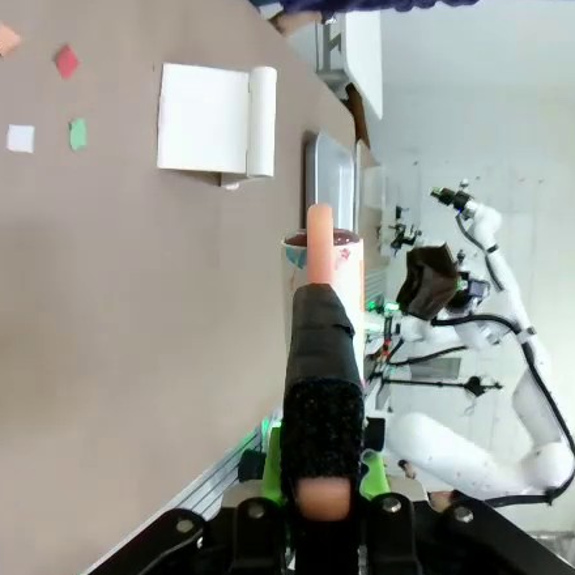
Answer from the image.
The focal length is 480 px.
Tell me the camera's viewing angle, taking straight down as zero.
71°
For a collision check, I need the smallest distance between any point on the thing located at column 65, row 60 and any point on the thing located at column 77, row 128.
3cm
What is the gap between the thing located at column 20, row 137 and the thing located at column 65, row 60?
5cm
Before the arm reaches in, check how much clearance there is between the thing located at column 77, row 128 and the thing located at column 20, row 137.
4cm
